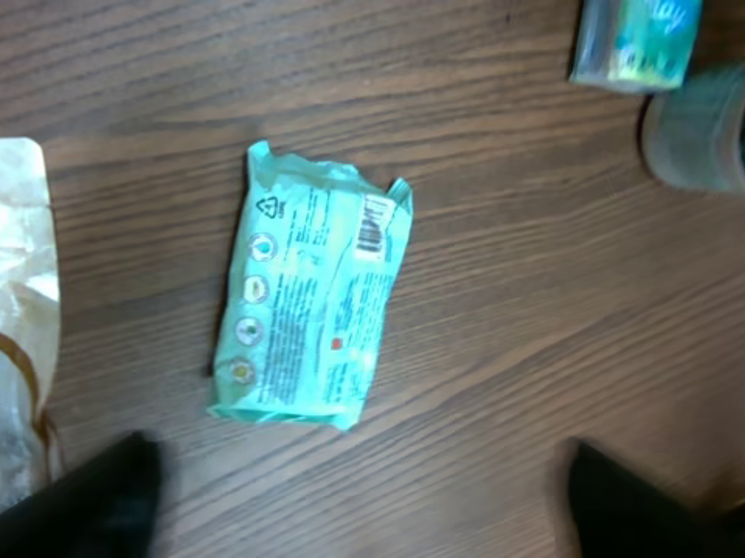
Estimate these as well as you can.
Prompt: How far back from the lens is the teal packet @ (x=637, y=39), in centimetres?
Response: roughly 23 centimetres

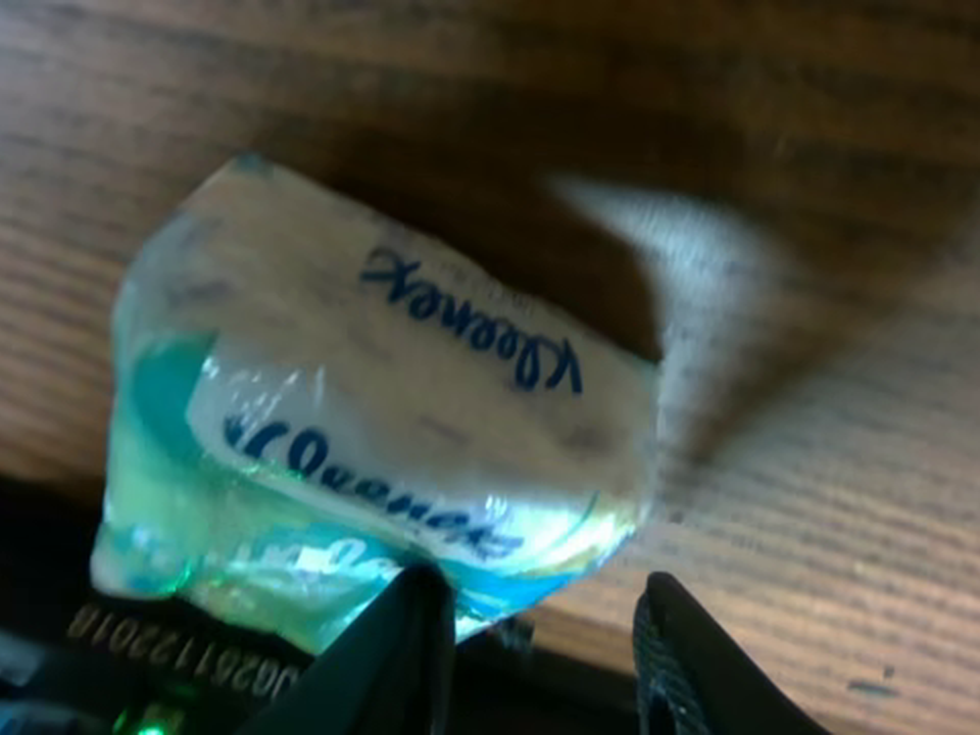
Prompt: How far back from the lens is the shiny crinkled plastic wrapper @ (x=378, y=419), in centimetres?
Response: roughly 7 centimetres

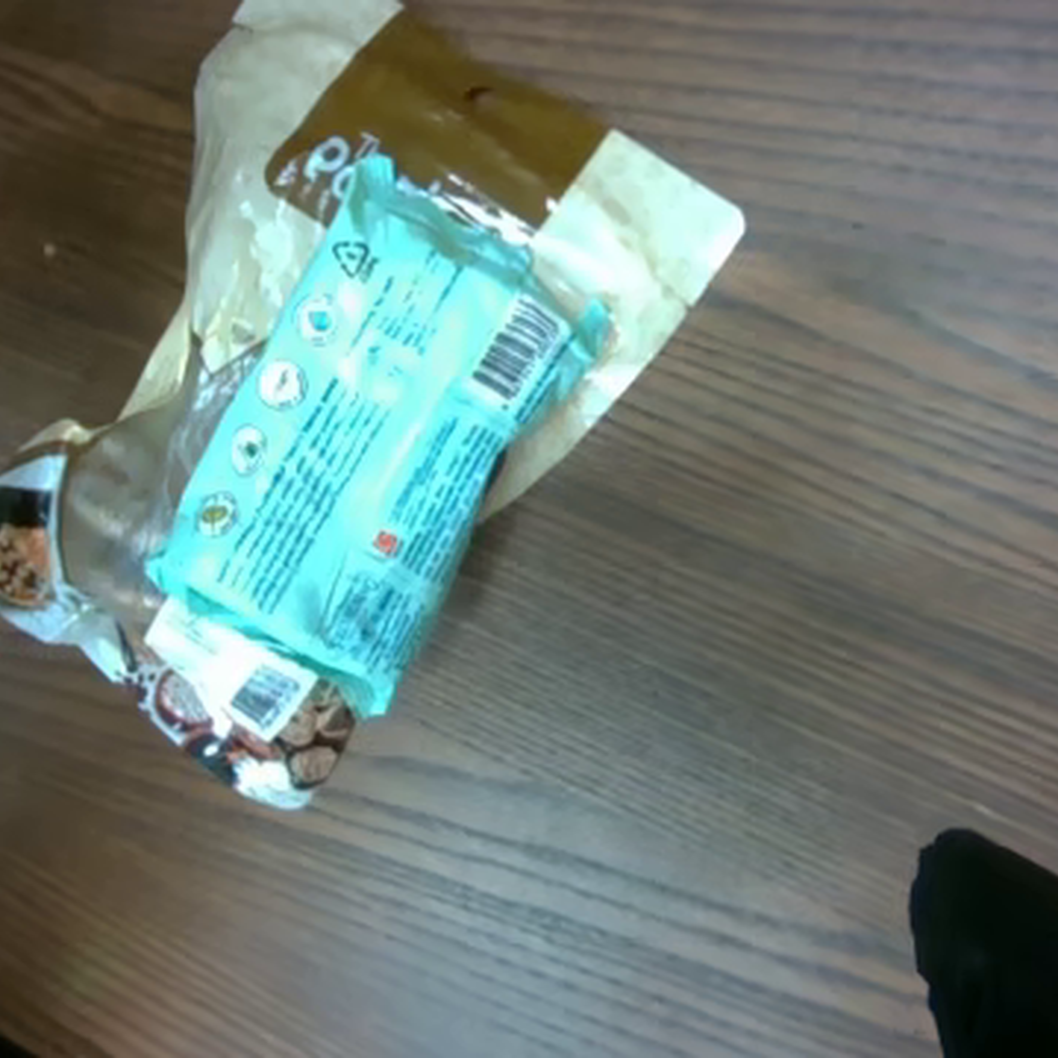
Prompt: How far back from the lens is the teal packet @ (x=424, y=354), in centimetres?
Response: roughly 24 centimetres

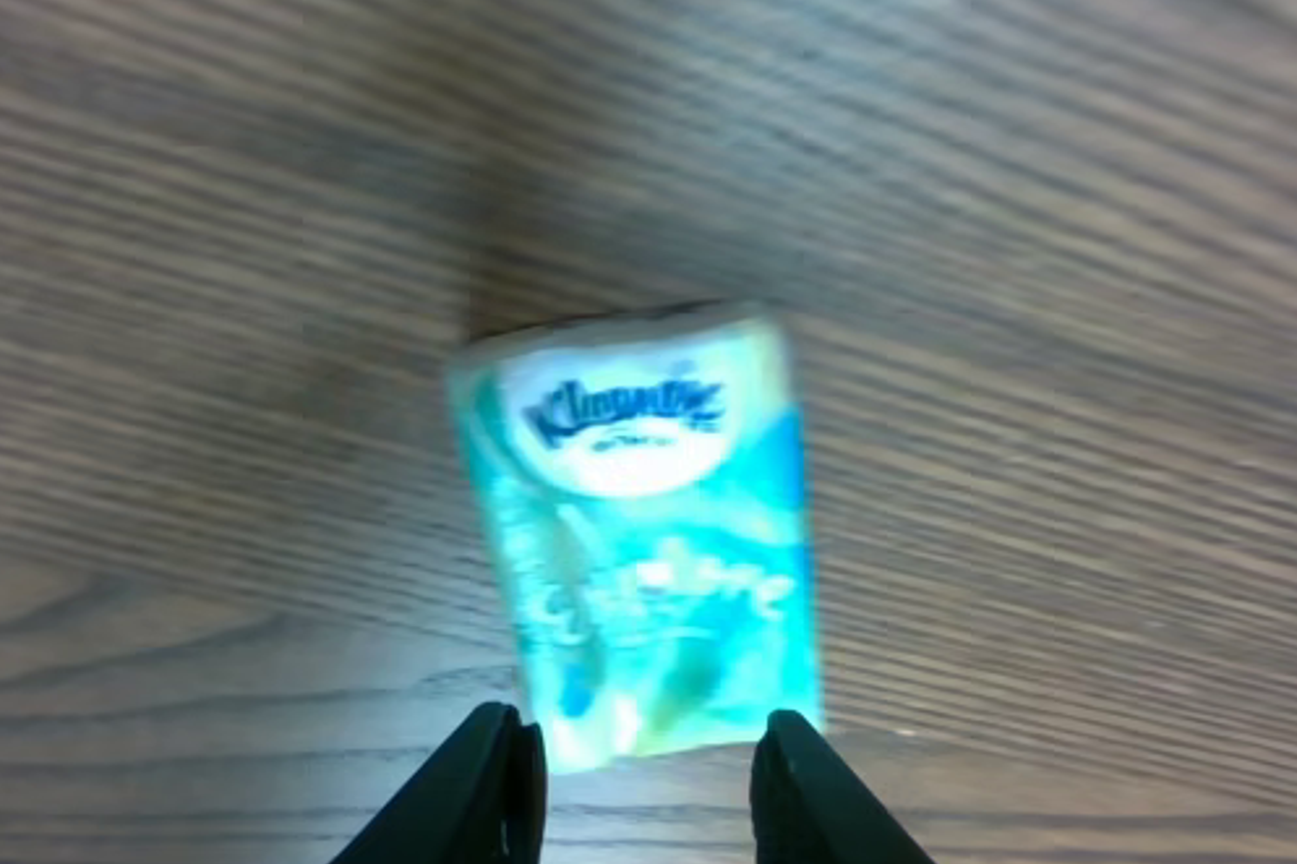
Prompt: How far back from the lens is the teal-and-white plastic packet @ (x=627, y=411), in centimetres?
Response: roughly 13 centimetres

